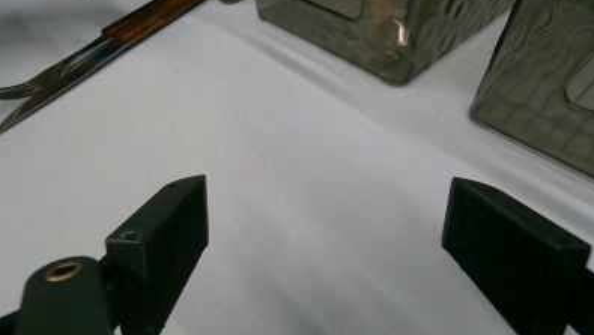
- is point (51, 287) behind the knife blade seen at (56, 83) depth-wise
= No.
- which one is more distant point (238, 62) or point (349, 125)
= point (238, 62)
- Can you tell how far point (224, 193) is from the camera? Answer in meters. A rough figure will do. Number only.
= 0.16
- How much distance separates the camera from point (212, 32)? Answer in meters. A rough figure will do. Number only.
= 0.27
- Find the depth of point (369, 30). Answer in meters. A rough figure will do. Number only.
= 0.20
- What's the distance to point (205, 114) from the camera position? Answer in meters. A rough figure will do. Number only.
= 0.20
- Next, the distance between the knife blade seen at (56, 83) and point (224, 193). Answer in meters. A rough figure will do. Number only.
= 0.17
